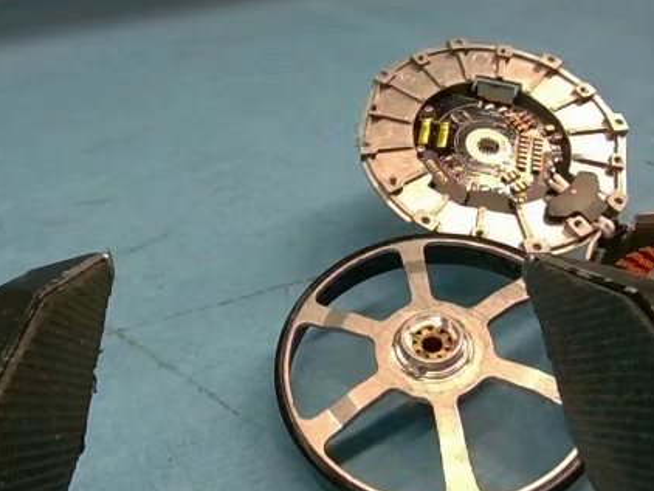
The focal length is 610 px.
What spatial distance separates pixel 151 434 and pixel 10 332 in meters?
0.128

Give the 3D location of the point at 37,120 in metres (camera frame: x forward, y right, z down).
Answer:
(0.349, -0.175, -0.076)

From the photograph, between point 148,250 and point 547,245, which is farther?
point 148,250

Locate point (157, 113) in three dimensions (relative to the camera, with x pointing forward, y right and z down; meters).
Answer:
(0.359, -0.103, -0.080)

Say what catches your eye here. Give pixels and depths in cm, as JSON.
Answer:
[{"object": "spoked rotor", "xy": [430, 398], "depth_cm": 15.7}]

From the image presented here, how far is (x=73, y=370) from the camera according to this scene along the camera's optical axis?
0.084m

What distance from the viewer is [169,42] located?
1.507ft

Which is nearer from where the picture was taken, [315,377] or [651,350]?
[651,350]

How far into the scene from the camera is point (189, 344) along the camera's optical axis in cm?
21.7

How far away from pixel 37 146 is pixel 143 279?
0.452ft

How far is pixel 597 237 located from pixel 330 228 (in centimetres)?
11.3

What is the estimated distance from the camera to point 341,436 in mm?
186

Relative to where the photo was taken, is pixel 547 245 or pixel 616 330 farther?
pixel 547 245

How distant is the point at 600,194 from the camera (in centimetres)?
20.6

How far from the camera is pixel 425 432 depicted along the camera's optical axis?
0.189 m

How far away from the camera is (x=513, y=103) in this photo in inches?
9.16

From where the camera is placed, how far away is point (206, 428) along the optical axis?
190 millimetres

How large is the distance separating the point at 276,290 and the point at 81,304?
15.4 cm
